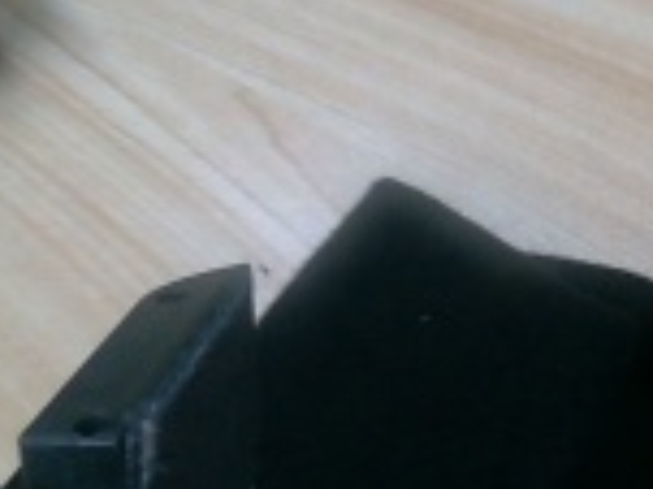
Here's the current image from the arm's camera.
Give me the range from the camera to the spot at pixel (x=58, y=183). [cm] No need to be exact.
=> Roughly 19 cm
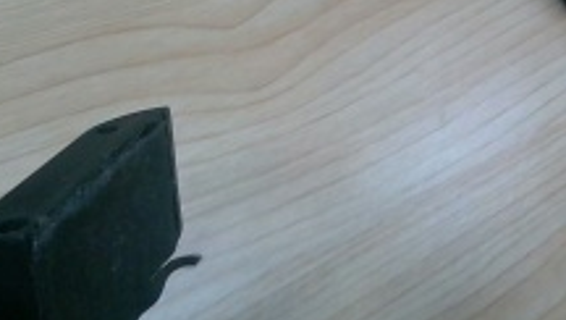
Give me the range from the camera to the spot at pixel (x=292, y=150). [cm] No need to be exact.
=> Roughly 14 cm
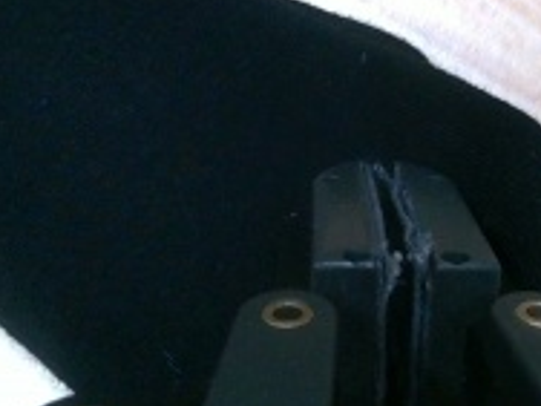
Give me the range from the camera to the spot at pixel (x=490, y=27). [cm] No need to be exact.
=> Roughly 13 cm
